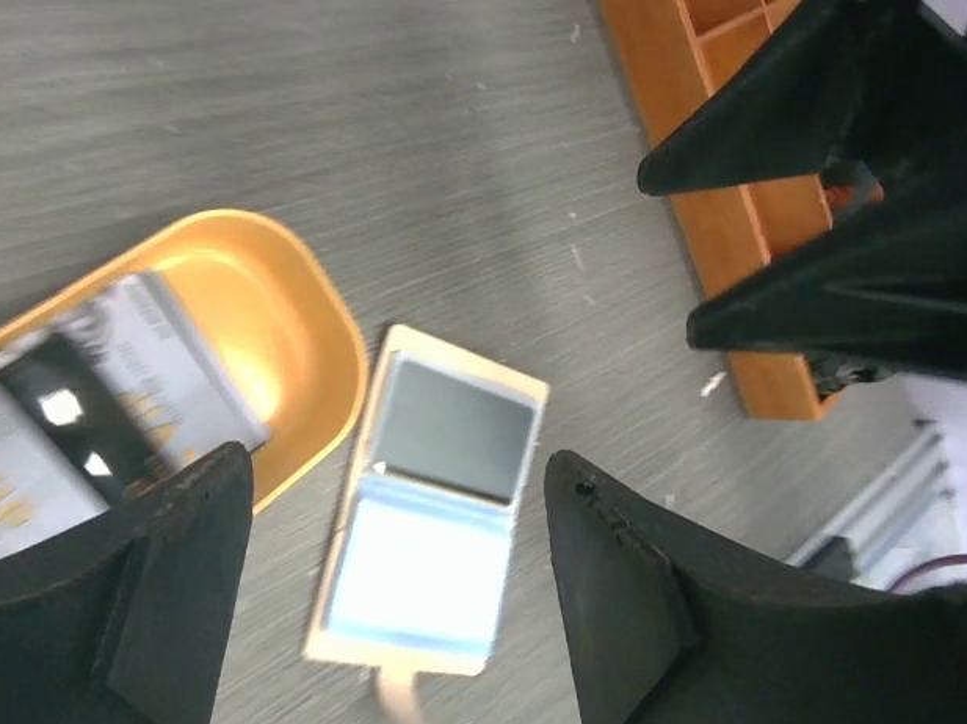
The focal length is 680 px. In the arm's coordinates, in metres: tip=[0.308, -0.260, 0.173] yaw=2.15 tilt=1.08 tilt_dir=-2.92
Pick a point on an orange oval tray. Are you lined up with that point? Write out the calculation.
Orange oval tray: pixel (239, 267)
Spot straight below the gripper: (200, 455)
Gap right in the picture ≈ 0.010 m
Gap up in the picture ≈ 0.078 m
Picture right, in the arm's axes = (cos(yaw), sin(yaw)) = (cos(2.15), sin(2.15)) = (-0.547, 0.837)
Picture up, in the arm's axes = (-sin(yaw), cos(yaw)) = (-0.837, -0.547)
Move = gap right * picture right + gap up * picture up = 0.010 * (-0.547, 0.837) + 0.078 * (-0.837, -0.547) = (-0.071, -0.034) m
New position = tip + move = (0.308, -0.260) + (-0.071, -0.034) = (0.237, -0.294) m
Distance to move = sqrt((-0.071)^2 + (-0.034)^2) = 0.079 m
Lined up (within 0.02 m)? 0.079 >= 0.02, so no
